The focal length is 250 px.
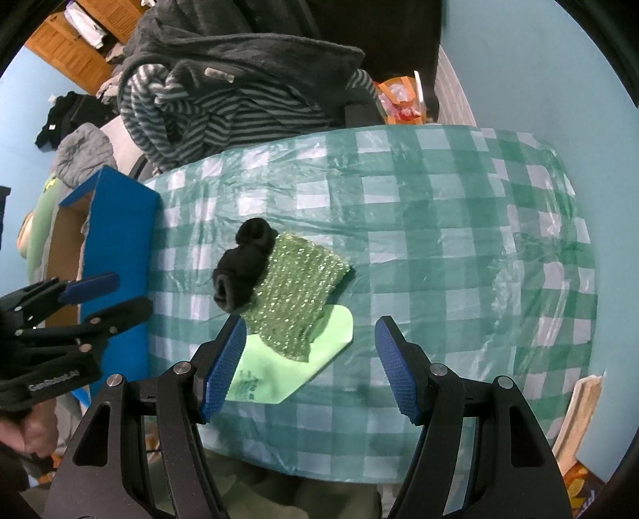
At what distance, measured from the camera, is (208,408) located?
6.5cm

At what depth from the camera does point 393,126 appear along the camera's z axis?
0.243 m

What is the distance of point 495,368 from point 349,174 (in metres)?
0.248

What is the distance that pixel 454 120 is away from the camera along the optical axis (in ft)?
2.124

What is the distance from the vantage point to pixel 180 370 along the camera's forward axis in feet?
0.240

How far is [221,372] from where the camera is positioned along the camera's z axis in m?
0.082

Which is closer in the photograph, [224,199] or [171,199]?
[224,199]

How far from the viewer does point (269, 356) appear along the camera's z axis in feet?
0.748

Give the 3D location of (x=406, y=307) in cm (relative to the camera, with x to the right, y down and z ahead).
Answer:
(8.7, 4.4, 20.7)

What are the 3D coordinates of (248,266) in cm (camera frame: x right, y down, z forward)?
(-5.6, 0.7, 22.3)

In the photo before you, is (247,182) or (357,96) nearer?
(247,182)

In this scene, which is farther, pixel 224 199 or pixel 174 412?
pixel 224 199

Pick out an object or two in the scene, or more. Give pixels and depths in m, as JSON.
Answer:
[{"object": "table", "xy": [459, 207], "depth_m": 0.208}, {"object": "pale green sheet", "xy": [278, 380], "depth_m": 0.221}]

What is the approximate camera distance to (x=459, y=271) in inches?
7.83

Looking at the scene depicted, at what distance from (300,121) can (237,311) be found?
1.250 ft

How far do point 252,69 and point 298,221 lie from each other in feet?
0.970

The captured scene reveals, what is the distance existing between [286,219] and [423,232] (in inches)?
5.45

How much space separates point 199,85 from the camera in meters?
0.337
